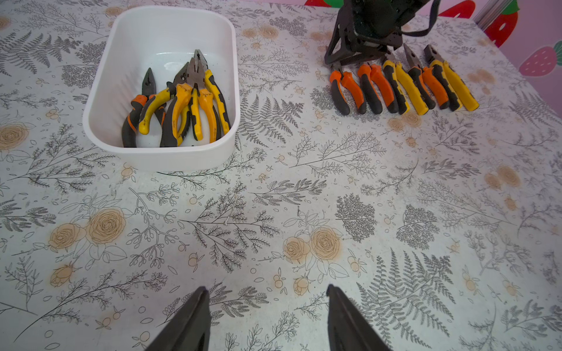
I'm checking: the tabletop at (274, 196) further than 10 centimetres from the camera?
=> yes
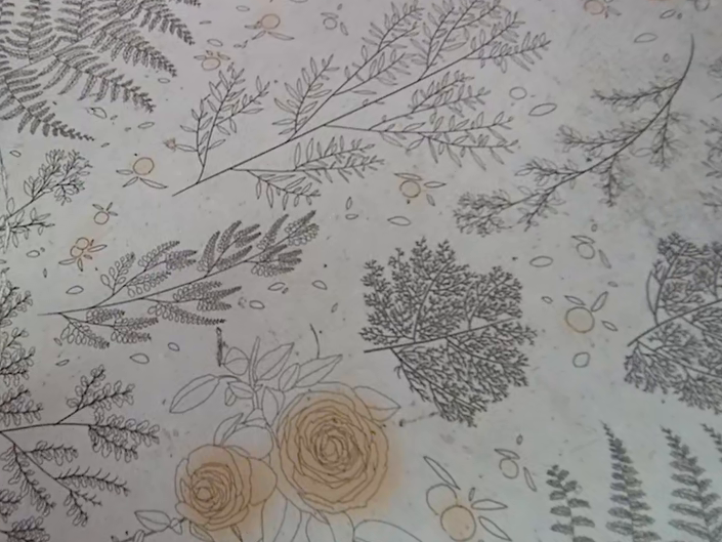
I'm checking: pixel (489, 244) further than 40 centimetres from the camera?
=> no
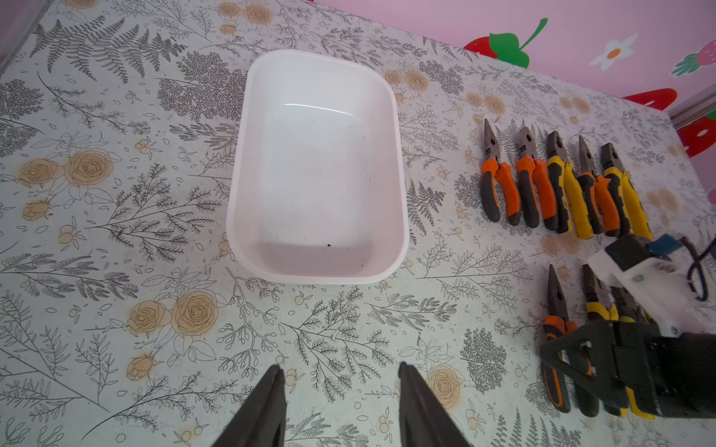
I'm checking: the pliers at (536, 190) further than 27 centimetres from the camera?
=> yes
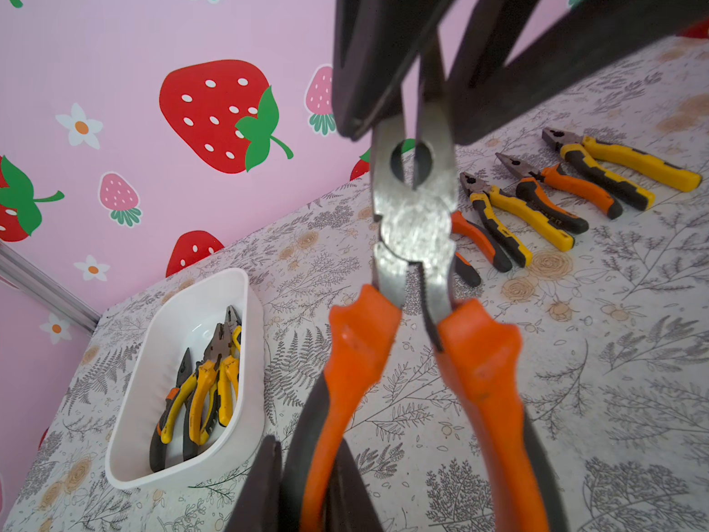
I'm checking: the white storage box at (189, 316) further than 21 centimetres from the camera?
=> yes
